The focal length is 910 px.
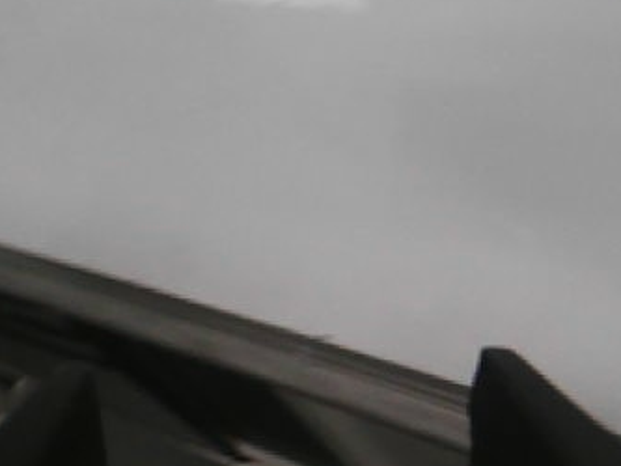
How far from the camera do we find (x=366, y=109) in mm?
245

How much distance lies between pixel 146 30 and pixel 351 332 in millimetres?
112

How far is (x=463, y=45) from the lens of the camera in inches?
8.82

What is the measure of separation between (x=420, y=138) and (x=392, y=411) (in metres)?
0.082

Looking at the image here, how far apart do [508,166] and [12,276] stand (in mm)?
208

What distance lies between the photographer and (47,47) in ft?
1.001

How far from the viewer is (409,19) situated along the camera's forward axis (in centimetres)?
23.0

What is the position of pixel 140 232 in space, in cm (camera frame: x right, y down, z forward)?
(-5.8, 0.0, 30.9)

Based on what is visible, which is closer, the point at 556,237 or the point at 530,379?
the point at 530,379

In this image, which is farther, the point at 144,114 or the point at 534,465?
the point at 144,114

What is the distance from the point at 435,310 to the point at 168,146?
0.328ft

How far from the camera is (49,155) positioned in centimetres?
32.2

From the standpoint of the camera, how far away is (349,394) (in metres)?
0.275

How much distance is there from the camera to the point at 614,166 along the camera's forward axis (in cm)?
21.3

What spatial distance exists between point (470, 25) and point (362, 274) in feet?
0.259

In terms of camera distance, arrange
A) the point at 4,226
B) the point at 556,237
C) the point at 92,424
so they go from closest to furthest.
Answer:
the point at 92,424
the point at 556,237
the point at 4,226

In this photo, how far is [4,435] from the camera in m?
0.093

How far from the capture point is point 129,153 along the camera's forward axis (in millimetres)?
300

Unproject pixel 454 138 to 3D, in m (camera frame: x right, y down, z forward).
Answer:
(0.037, -0.024, 0.233)

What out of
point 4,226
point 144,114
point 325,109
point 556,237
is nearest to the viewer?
point 556,237

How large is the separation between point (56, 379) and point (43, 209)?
9.32 inches

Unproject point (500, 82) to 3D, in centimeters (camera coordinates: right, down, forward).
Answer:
(4.6, -3.7, 22.2)

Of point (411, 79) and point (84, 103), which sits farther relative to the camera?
point (84, 103)
